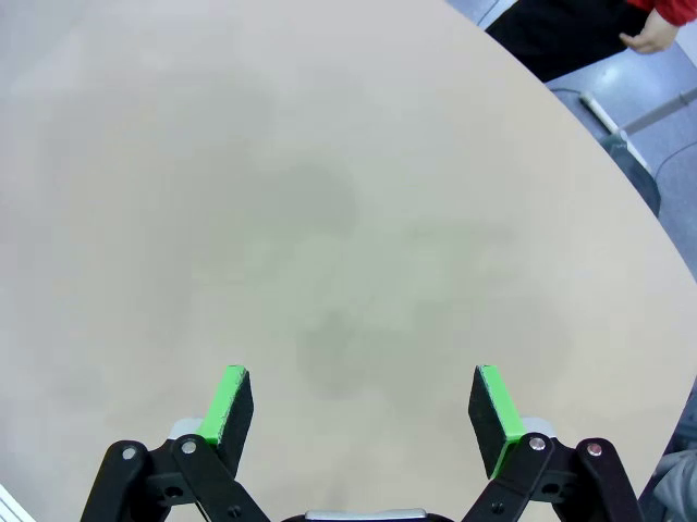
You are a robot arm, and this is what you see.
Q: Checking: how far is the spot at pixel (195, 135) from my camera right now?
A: Depth: 10.2 inches.
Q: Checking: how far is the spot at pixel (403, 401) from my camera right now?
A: Depth: 10.4 inches.
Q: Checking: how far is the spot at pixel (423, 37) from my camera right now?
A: Depth: 12.0 inches.
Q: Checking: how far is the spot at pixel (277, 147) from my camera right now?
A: Depth: 10.6 inches.
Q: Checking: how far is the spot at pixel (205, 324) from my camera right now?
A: Depth: 9.7 inches.
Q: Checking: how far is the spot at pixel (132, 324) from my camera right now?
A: Depth: 9.3 inches.
